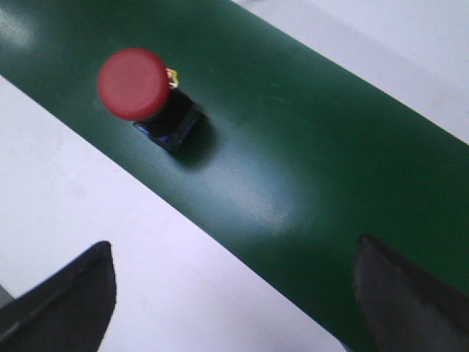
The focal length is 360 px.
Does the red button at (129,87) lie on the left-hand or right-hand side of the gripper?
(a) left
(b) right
a
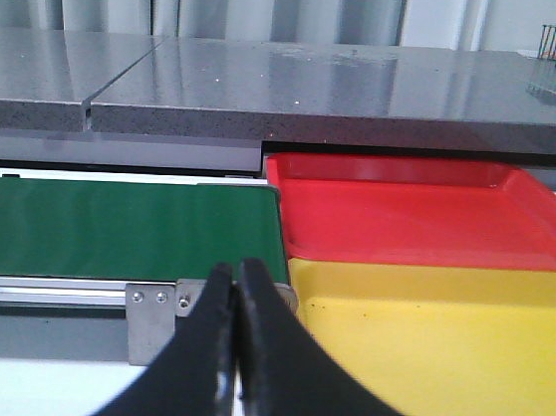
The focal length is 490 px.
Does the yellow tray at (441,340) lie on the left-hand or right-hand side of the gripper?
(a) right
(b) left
a
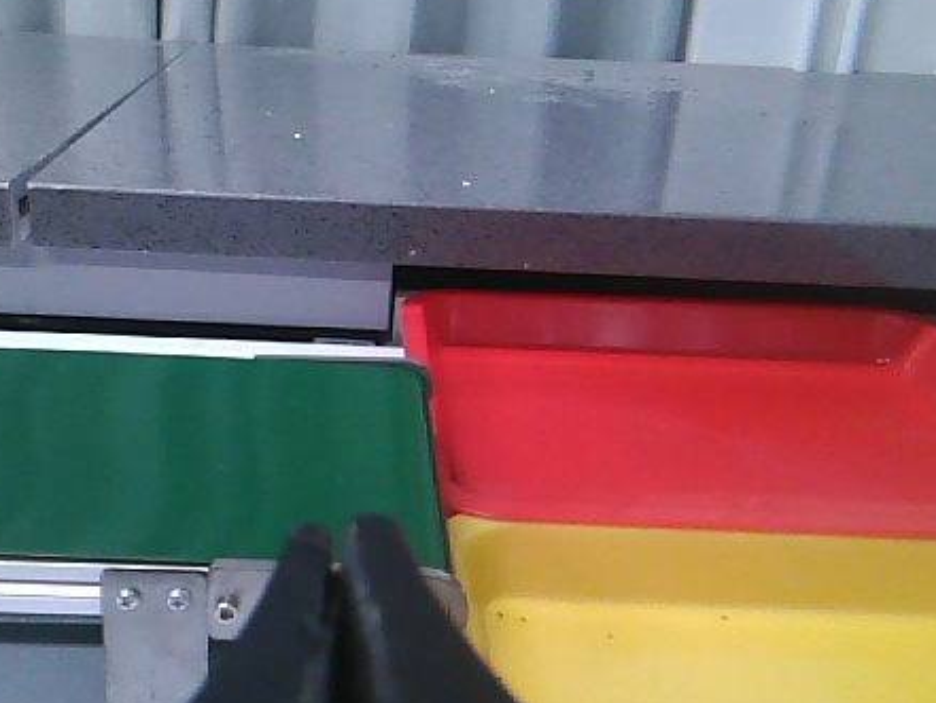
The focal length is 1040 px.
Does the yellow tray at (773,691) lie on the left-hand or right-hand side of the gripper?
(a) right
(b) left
a
